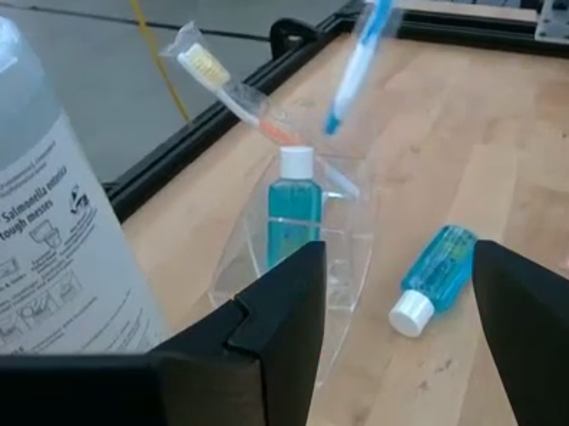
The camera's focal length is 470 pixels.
In the gripper's forward direction, the gap from the tips to the small blue bottle at 439,276 measures 7 inches.
In the gripper's forward direction, the gap from the tips to the white cap at 413,311 measures 6 inches.
The off-center distance of the white cap at 413,311 from the gripper centerline is 1 inch right.
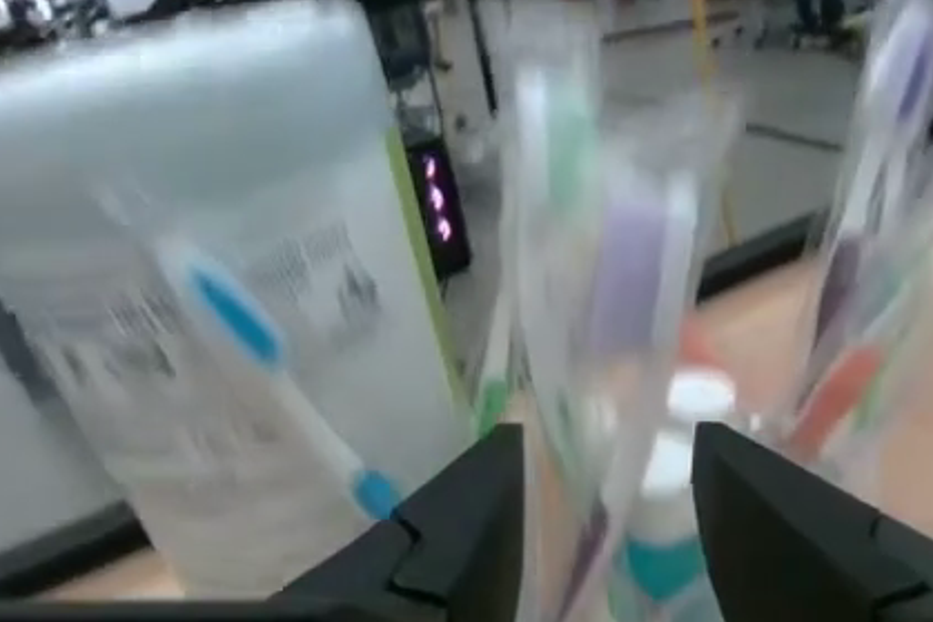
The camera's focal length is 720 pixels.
In the gripper's forward direction, the gap from the tips to the toothbrush at 223,311 measures 2 inches.
The off-center distance of the toothbrush at 223,311 from the gripper centerline is 3 inches left.
